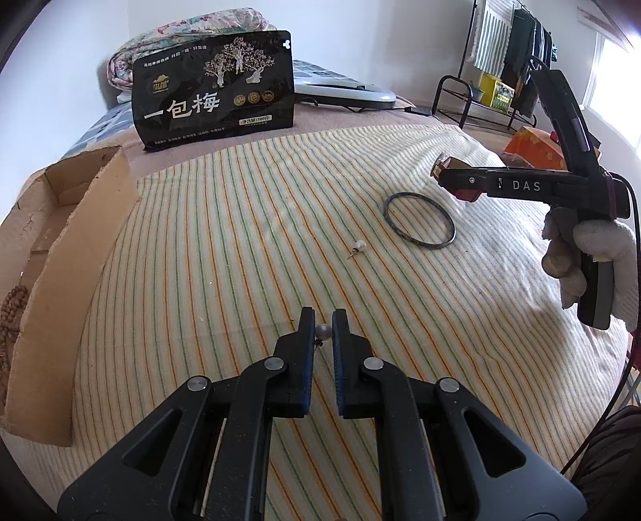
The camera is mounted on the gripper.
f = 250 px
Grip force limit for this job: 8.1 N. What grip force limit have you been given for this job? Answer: 8.1 N
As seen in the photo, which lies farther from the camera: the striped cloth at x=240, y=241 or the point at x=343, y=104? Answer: the point at x=343, y=104
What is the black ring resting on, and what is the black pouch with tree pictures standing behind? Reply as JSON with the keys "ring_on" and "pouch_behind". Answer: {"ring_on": "striped cloth", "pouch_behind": "striped cloth"}
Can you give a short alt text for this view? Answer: Black gripper over a striped cloth with small items
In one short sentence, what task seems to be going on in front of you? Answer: You seem to be picking up a small pale bead-like object with your gripper on a bed, while a gloved hand holds another device nearby.
